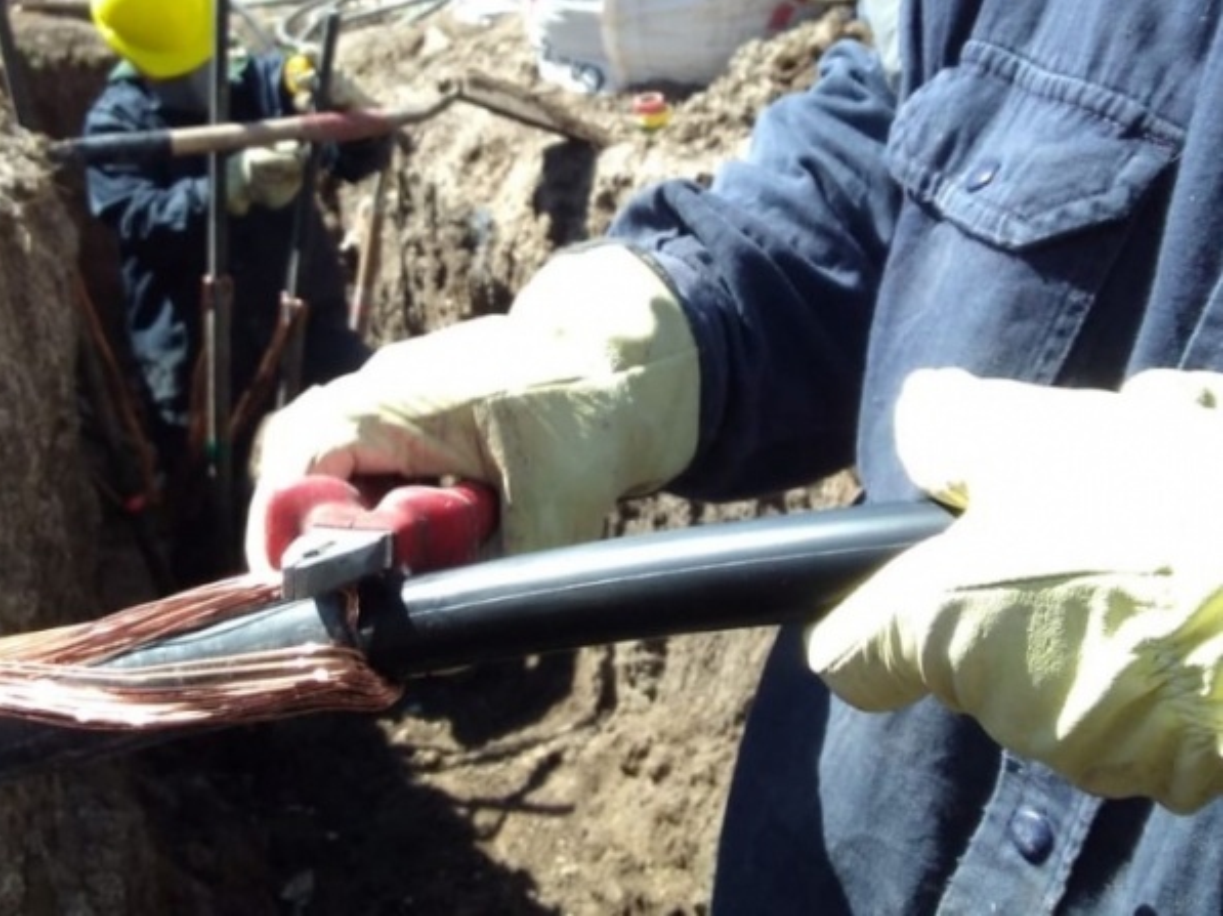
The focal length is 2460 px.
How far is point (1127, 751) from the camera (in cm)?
93.0
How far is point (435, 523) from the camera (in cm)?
107.9
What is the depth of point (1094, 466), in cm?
94.0
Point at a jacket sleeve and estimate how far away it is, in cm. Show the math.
Pixel: (781, 281)
Edges: (740, 494), (834, 48)
Span in pixels = sqrt((834 - 740)^2 + (494 - 48)^2) = 456 px
Physical span ≈ 22.9 cm
Depth = focal length * physical span / span in pixels = 2460 * 22.9 / 456 = 123.5 cm
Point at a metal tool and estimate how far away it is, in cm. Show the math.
Pixel: (373, 531)
Edges: (269, 542), (494, 519)
Span in pixels = sqrt((494 - 269)^2 + (542 - 519)^2) = 226 px
Physical span ≈ 9.8 cm
Depth = focal length * physical span / span in pixels = 2460 * 9.8 / 226 = 106.7 cm
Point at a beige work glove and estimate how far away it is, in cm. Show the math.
Pixel: (517, 404)
Edges: (263, 470), (697, 359)
Span in pixels = sqrt((697 - 263)^2 + (470 - 359)^2) = 448 px
Physical span ≈ 21.5 cm
Depth = focal length * physical span / span in pixels = 2460 * 21.5 / 448 = 118.1 cm
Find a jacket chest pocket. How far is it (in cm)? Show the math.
Pixel: (1010, 228)
Edges: (888, 482), (1080, 80)
Span in pixels = sqrt((1080 - 888)^2 + (482 - 80)^2) = 445 px
Physical span ≈ 20.1 cm
Depth = focal length * physical span / span in pixels = 2460 * 20.1 / 445 = 111.1 cm
